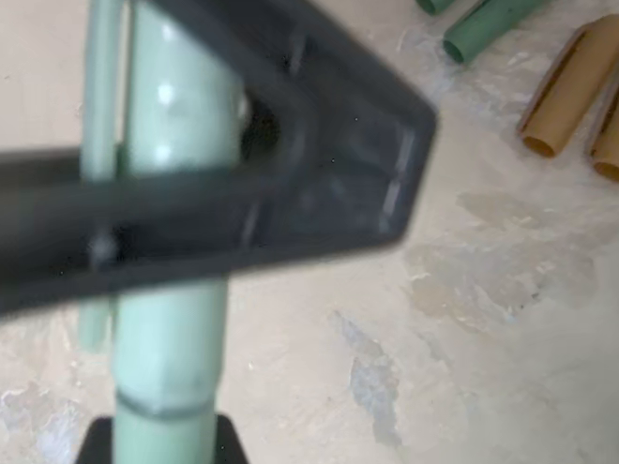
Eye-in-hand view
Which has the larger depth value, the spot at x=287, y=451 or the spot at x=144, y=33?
The spot at x=287, y=451.
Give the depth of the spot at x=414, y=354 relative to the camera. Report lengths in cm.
Roughly 24.3 cm.
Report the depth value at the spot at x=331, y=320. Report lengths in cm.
Roughly 25.1 cm.
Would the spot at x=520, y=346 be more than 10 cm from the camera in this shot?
Yep.
